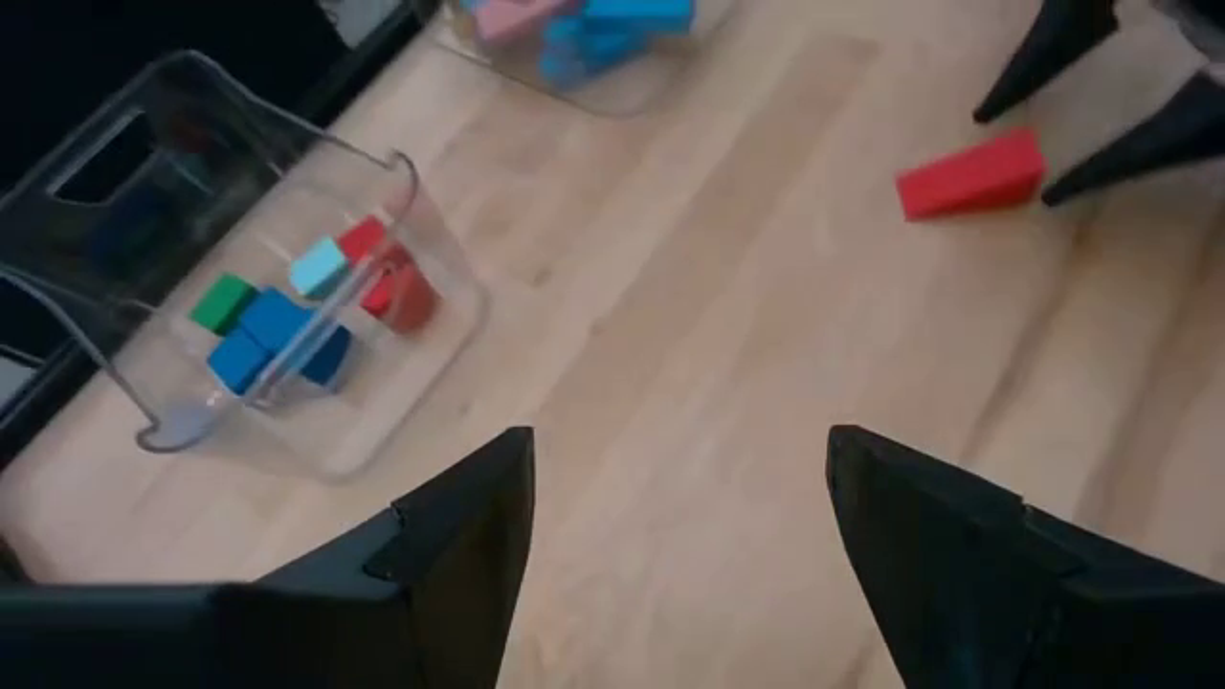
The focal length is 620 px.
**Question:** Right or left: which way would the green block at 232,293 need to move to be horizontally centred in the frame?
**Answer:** right

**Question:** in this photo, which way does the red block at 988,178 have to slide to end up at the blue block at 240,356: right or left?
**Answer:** left

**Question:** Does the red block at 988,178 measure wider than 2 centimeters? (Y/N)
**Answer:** Y

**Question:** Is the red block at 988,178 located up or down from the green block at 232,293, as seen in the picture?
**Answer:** up

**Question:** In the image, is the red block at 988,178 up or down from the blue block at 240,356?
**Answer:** up

